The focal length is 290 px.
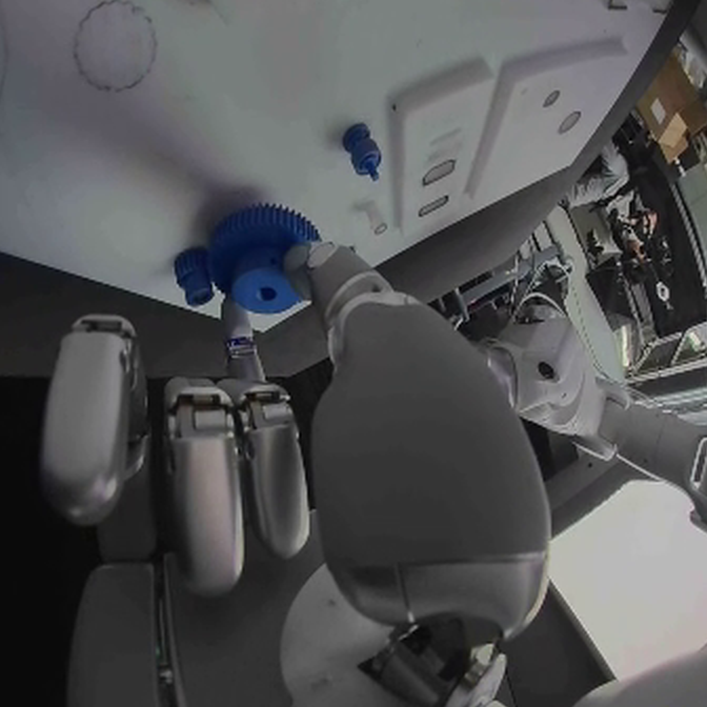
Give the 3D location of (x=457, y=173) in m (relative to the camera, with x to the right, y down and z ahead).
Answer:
(0.073, -0.096, 0.172)

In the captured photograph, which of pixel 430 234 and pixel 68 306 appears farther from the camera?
pixel 430 234

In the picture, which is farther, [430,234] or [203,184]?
[430,234]

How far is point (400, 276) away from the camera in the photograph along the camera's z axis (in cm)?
36.0

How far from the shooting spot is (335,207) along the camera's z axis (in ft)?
0.53

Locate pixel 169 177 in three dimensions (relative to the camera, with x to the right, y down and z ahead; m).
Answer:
(-0.069, -0.055, 0.086)

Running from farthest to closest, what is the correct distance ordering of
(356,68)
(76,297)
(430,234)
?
(430,234), (76,297), (356,68)

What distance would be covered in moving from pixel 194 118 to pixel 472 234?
13.50 inches

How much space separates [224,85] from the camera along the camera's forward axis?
6.8 cm

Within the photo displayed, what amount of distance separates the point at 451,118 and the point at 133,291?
185 millimetres

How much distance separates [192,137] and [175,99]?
15mm

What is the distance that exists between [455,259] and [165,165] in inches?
15.60

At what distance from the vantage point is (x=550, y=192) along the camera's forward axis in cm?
32.0

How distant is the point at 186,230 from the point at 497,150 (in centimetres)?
19.5

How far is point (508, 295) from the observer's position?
1.37 m

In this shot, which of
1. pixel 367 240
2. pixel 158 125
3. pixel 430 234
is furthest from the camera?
pixel 430 234

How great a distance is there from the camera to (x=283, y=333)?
344 mm

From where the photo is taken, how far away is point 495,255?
50.1 cm

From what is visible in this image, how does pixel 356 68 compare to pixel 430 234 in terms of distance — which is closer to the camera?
pixel 356 68

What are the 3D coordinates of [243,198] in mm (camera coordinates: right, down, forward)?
(-50, -59, 118)

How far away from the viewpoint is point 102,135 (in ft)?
0.18

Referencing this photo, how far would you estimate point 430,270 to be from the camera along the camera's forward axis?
39.6cm

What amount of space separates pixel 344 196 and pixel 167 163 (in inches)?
3.97
